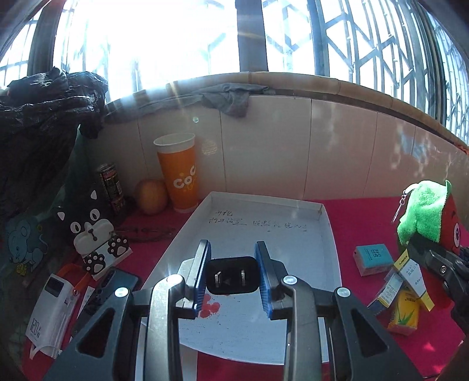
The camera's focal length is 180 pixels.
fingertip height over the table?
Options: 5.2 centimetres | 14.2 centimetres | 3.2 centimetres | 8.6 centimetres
14.2 centimetres
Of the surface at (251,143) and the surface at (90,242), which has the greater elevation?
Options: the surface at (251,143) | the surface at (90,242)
the surface at (251,143)
